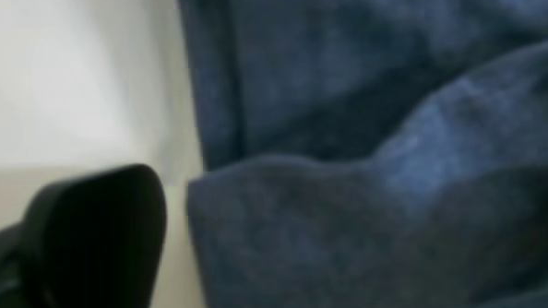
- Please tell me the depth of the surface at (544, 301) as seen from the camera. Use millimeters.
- It's 103 mm away.
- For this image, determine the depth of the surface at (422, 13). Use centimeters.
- Approximately 10.5 cm.
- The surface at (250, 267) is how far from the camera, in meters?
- The surface at (250, 267) sits about 0.104 m away.
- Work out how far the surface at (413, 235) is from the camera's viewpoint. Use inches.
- About 3.8 in.
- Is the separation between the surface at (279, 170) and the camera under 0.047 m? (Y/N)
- N.
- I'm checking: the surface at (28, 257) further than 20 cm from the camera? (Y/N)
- N.
